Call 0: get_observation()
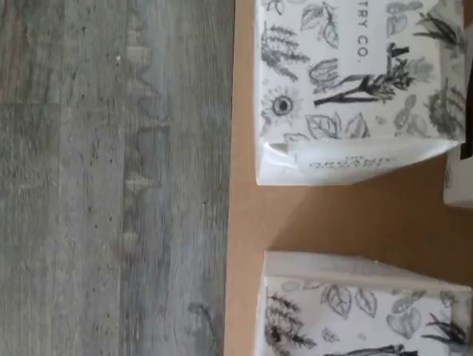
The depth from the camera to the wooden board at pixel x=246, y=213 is 33.4 cm.
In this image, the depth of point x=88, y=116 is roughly 41.2 cm.
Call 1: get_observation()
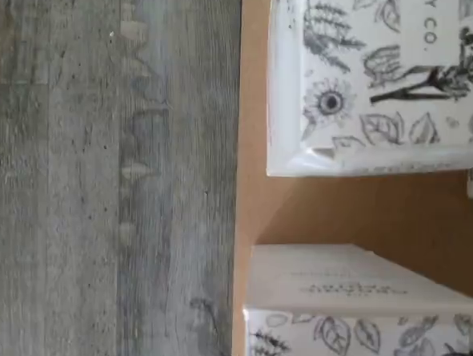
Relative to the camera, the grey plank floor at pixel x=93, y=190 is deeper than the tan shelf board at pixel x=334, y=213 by 7.1 cm.
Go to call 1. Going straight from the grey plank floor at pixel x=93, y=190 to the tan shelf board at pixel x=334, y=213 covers 18.8 cm.
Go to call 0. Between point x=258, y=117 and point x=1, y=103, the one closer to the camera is point x=258, y=117.
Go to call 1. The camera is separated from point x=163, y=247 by 37.8 cm.
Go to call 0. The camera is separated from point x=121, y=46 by 41.7 cm.
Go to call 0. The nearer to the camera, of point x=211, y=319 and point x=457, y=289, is point x=457, y=289.
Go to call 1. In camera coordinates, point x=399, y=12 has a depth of 12.4 cm.
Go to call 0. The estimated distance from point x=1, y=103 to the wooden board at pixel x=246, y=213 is 23.8 cm.
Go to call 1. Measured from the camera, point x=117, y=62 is 38.2 cm away.
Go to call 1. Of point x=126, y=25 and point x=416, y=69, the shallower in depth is point x=416, y=69.
